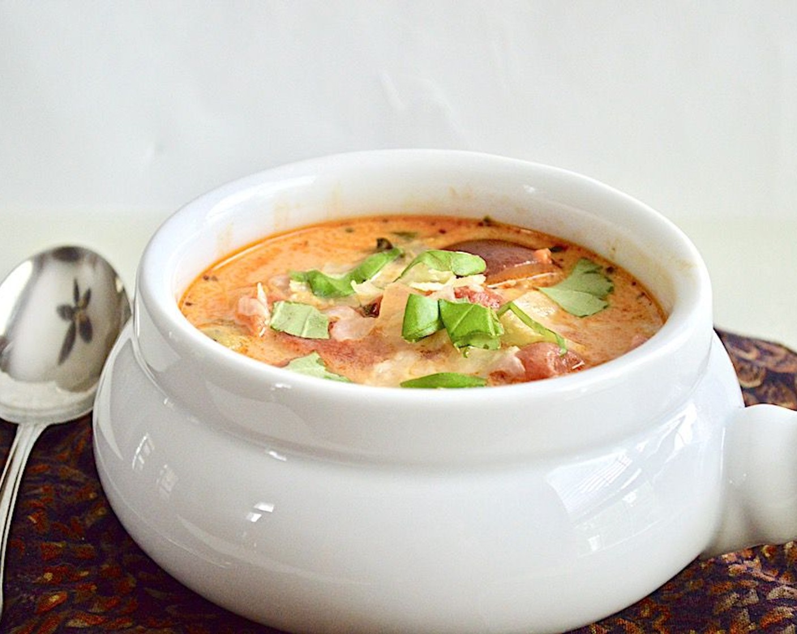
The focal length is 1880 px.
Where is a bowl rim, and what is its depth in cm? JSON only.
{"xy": [262, 372], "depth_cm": 33.5}
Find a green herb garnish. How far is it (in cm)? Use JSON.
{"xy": [348, 278], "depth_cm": 40.2}
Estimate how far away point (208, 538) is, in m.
0.35
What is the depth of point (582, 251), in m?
0.42
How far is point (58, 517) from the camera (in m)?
0.39
